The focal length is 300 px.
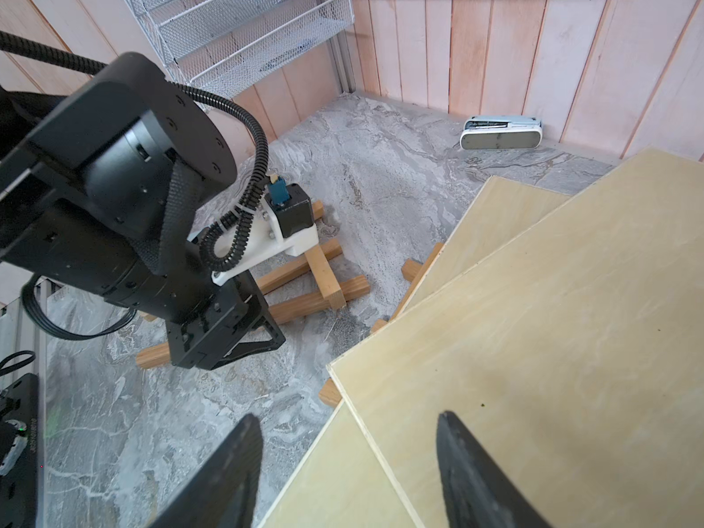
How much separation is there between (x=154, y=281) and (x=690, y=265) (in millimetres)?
407

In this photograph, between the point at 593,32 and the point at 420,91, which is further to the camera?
the point at 420,91

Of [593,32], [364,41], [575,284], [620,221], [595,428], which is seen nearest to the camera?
[595,428]

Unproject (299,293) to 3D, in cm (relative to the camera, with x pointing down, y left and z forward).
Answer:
(3.5, 6.8, 38.5)

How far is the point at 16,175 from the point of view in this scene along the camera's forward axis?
12.3 centimetres

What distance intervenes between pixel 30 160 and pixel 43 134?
0.012 m

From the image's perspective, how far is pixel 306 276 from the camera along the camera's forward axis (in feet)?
1.315

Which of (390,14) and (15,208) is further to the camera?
(390,14)

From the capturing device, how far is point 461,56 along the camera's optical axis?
49.0 cm

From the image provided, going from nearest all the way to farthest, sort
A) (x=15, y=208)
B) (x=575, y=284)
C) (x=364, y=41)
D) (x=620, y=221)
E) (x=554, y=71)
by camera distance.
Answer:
(x=15, y=208) < (x=575, y=284) < (x=620, y=221) < (x=554, y=71) < (x=364, y=41)

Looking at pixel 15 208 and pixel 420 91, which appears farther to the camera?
pixel 420 91

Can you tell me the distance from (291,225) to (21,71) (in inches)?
19.69

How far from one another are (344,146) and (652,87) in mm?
429

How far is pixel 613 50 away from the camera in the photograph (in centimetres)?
35.4

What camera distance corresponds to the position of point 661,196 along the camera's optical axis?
0.975 feet

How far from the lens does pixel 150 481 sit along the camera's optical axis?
29.2 cm

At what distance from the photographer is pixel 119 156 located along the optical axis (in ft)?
0.447

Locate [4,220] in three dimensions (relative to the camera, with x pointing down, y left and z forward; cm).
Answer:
(-1.8, 15.6, 13.3)

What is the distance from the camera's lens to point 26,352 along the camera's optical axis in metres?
0.435

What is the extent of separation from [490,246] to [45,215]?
1.039 ft

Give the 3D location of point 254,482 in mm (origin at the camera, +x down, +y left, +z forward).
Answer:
(59, 28, 87)

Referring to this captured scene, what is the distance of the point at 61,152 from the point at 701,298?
0.408 metres

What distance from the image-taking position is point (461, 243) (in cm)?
30.1
